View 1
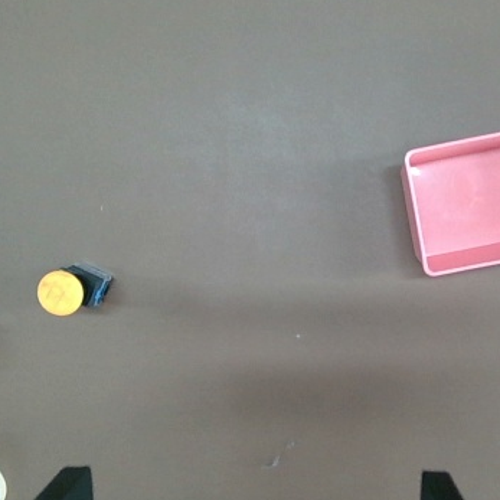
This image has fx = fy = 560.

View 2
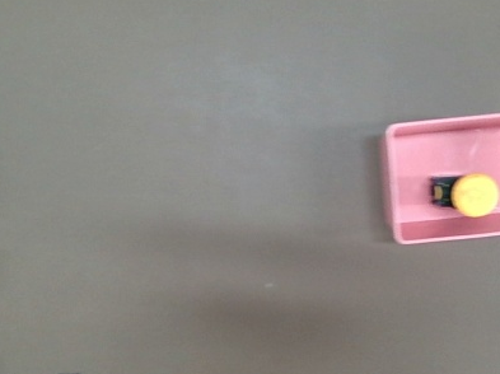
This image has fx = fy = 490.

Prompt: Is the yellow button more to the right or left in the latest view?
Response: right

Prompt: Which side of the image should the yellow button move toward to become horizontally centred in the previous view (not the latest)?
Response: right

